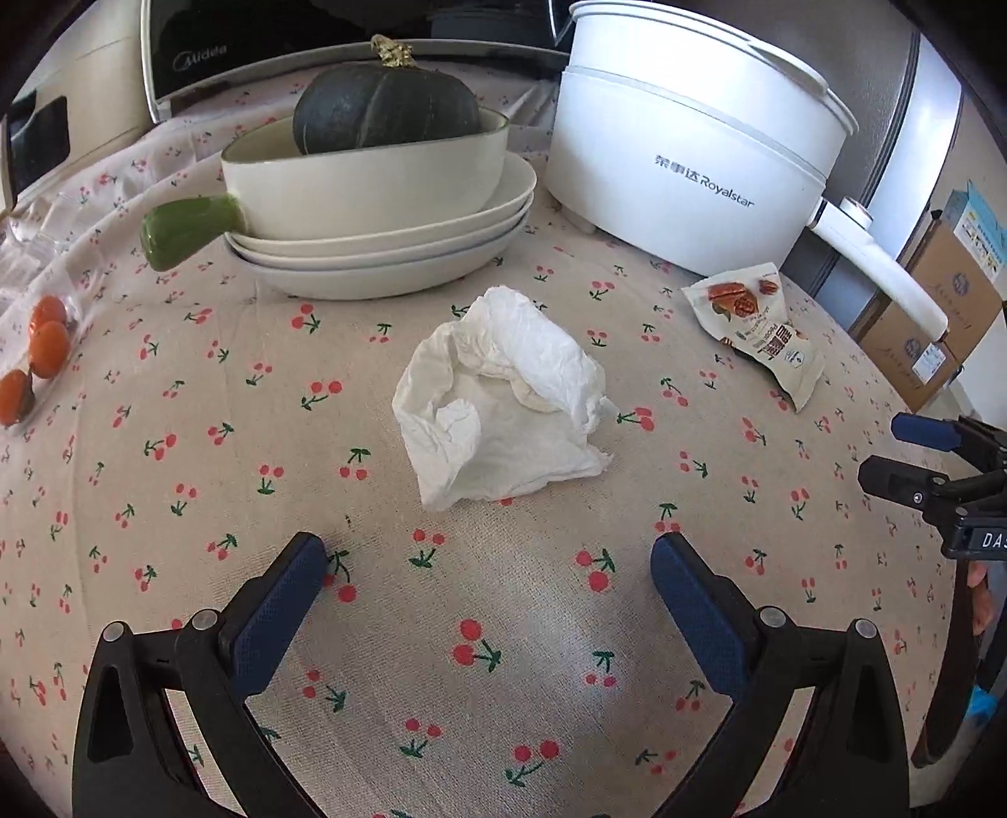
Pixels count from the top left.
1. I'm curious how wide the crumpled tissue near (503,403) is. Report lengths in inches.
2.4 inches, roughly.
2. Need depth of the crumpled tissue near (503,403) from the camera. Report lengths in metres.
Maybe 0.138 metres.
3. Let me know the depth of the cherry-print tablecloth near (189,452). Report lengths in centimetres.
11.7 centimetres, roughly.
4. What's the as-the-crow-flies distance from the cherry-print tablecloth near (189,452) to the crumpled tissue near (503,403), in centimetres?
It's about 12.6 centimetres.
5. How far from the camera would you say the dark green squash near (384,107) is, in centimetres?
It's roughly 12.0 centimetres from the lens.
